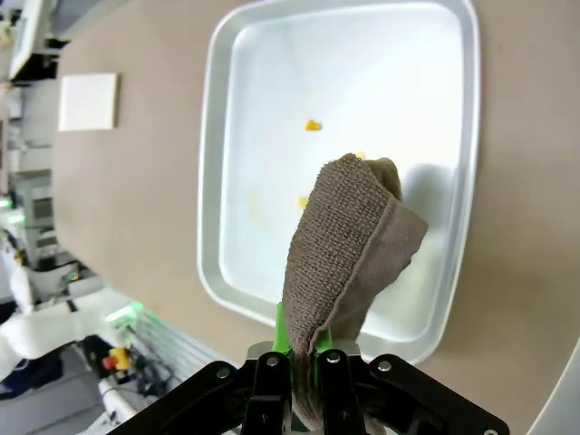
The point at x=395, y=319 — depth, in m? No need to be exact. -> 0.32
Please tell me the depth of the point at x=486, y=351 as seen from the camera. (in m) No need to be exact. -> 0.25
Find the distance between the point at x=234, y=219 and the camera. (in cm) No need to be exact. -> 45
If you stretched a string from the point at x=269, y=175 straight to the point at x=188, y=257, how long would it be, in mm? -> 199
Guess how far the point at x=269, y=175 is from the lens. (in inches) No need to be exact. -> 16
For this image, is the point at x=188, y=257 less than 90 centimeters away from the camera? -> yes
